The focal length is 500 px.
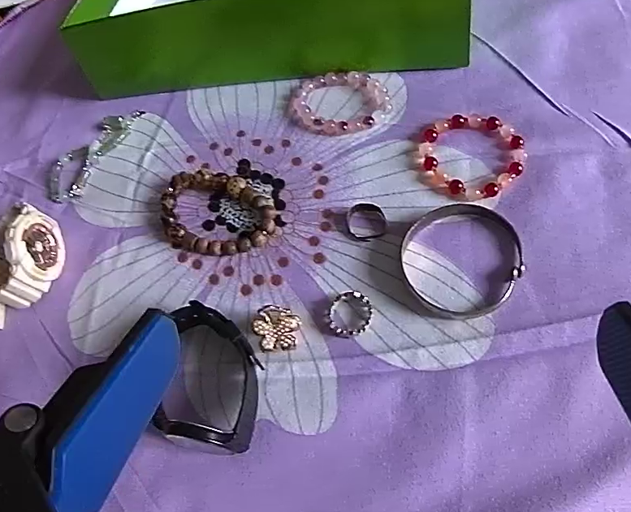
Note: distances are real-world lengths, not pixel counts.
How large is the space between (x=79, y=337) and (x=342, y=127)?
195 mm

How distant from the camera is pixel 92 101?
1.155 ft

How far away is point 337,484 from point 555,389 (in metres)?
0.103

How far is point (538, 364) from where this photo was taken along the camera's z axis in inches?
8.01

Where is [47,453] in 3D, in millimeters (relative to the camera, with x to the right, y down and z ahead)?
(-45, 34, 71)

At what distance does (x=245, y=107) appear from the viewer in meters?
0.313

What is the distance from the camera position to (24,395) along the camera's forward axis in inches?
9.77

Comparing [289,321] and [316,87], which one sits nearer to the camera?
[289,321]

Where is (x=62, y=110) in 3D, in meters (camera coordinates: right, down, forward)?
(-0.208, -0.106, 0.355)

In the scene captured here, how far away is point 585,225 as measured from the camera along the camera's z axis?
8.92 inches

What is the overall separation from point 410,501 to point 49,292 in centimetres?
23.1

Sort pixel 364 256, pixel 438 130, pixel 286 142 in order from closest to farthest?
pixel 364 256 → pixel 438 130 → pixel 286 142

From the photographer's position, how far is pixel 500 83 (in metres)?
0.280

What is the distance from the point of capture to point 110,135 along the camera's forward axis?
0.329 meters

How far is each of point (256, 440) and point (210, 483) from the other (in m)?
0.031

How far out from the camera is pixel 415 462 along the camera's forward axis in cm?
19.8

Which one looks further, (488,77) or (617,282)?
(488,77)
